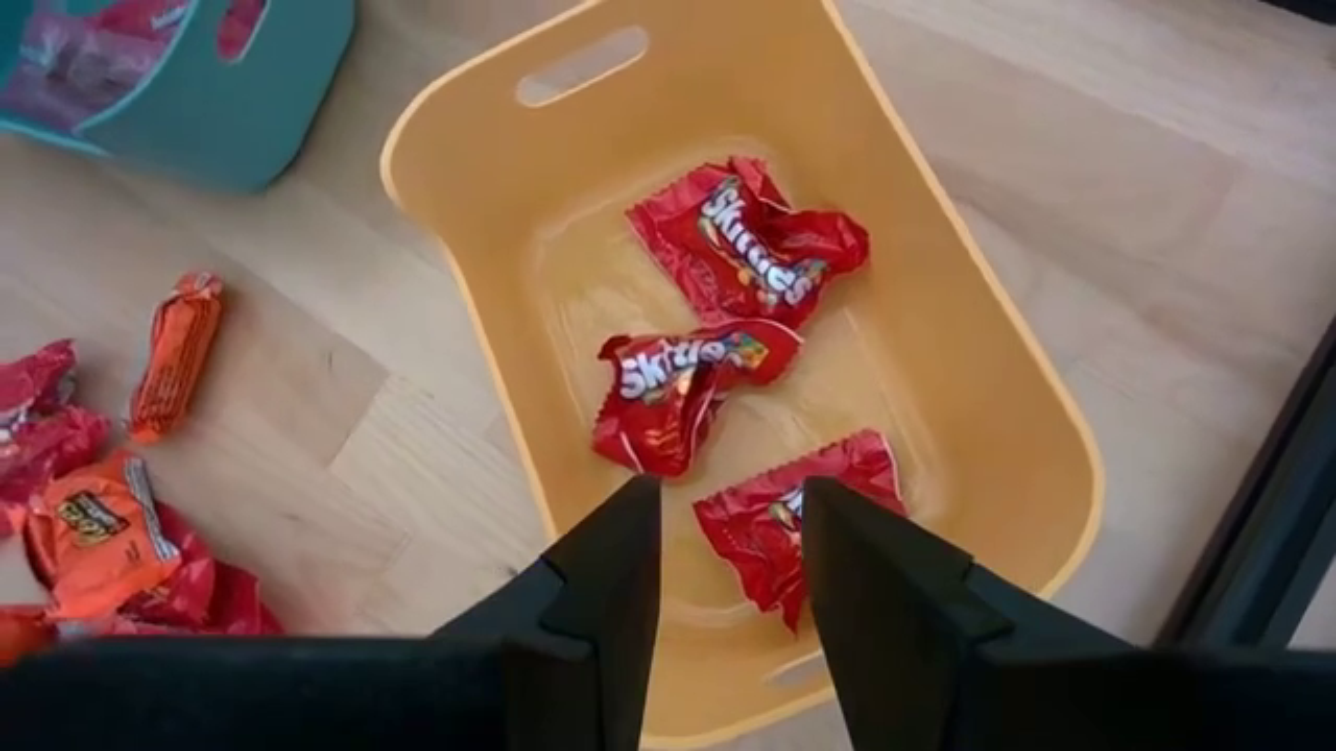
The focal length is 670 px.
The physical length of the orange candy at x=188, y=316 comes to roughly 8 centimetres.
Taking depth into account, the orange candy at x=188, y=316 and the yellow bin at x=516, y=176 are 16 centimetres apart.
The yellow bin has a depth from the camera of 25 centimetres.
